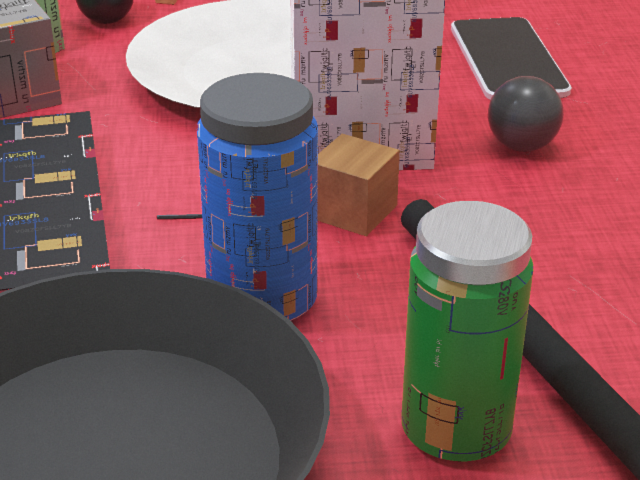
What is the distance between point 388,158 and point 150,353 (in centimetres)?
22.3

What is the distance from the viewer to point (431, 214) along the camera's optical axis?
1.964ft

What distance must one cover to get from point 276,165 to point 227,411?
0.467 ft

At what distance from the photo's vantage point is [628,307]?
75.7 centimetres

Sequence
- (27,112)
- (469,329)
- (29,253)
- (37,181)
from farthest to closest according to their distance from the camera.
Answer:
1. (27,112)
2. (37,181)
3. (29,253)
4. (469,329)

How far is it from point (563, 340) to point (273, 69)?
17.21 inches

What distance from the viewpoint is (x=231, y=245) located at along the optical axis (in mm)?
701

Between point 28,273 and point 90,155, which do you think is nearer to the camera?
point 28,273

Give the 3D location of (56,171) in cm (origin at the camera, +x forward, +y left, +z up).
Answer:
(84.6, 18.9, 4.9)

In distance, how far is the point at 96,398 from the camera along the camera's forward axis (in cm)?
67.8

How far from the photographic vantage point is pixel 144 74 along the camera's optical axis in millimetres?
989

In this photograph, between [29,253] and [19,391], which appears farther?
[29,253]

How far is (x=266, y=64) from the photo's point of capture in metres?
1.04

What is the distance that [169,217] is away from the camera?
2.751 ft

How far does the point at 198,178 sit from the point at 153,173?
0.116ft

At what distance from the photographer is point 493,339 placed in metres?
0.59

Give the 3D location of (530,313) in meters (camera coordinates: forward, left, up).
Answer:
(0.710, -0.127, -0.044)
